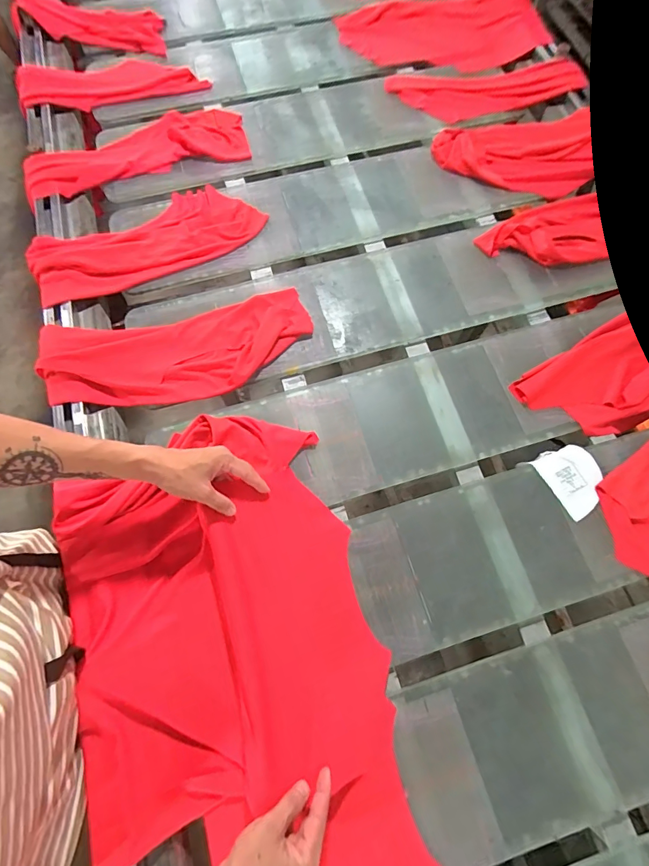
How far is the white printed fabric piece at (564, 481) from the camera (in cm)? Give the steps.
Edge pixels: (540, 454), (595, 508)
Actual span ≈ 11.9 cm
Apparent span = sqrt((595 - 540)^2 + (508 - 454)^2) = 77 px
Focal length ≈ 420 px
Distance from the camera = focal length * actual span / apparent span = 420 * 11.9 / 77 = 64.9 cm
